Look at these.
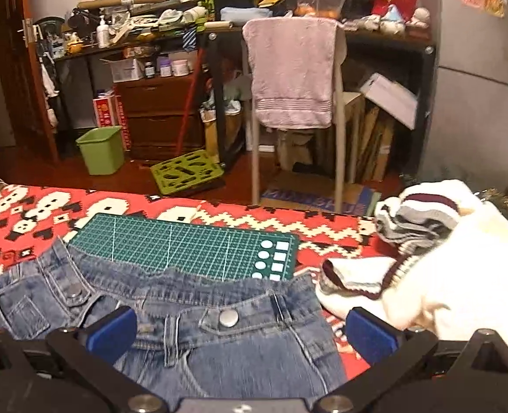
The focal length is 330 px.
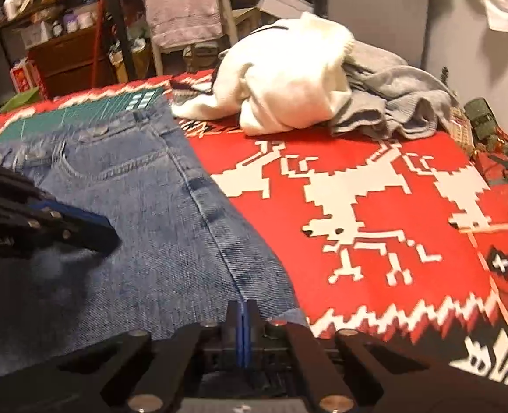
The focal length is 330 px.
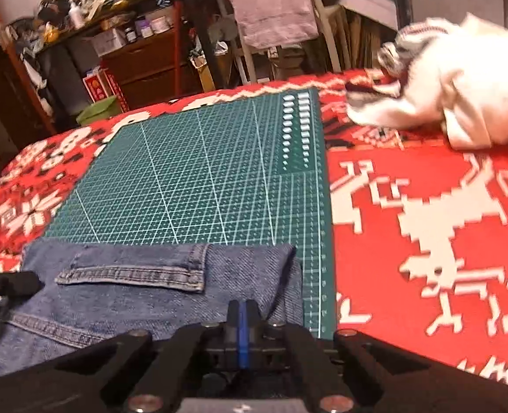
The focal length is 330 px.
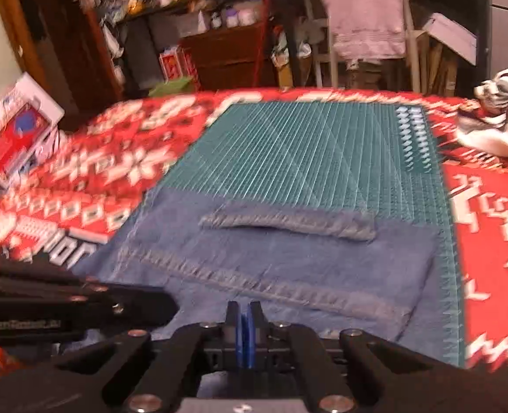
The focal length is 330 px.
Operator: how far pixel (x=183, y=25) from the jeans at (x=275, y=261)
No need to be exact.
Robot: Around 1.9 metres
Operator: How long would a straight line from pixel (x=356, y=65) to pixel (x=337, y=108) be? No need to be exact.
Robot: Around 1.2 metres
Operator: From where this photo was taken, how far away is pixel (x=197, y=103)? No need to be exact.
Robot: Around 0.6 metres
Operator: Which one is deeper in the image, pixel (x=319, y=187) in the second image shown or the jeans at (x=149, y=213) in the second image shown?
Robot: Pixel (x=319, y=187) in the second image shown
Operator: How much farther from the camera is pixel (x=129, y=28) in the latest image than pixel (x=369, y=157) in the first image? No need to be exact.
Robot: 0.6 metres
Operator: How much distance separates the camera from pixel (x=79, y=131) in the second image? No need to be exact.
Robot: Around 0.3 metres
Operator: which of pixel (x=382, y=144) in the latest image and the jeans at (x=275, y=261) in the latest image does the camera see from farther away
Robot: Pixel (x=382, y=144) in the latest image
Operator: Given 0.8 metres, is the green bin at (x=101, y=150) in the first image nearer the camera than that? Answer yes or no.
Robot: No
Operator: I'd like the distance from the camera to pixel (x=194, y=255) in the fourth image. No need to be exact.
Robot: Around 0.2 metres
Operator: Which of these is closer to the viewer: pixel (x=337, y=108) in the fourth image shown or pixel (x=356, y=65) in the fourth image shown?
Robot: Pixel (x=337, y=108) in the fourth image shown
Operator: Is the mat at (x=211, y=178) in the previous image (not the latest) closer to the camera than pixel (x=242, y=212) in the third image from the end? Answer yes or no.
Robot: No
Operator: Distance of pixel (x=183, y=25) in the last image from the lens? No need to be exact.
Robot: Around 1.7 metres
